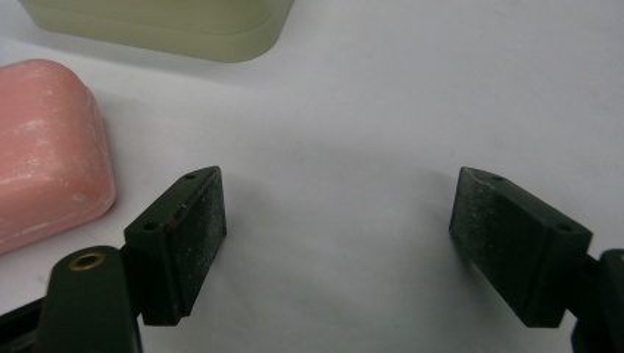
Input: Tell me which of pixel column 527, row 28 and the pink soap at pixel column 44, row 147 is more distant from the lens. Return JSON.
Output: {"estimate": "pixel column 527, row 28"}
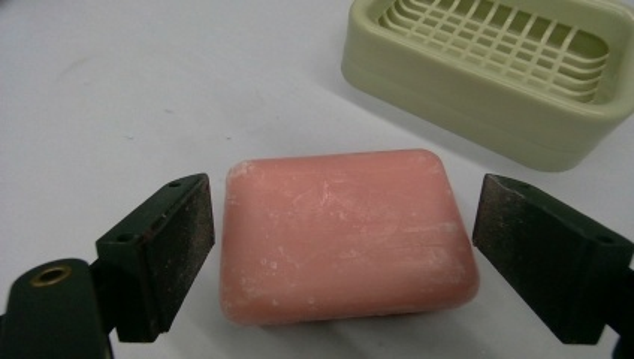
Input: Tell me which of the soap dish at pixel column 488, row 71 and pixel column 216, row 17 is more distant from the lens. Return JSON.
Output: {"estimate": "pixel column 216, row 17"}
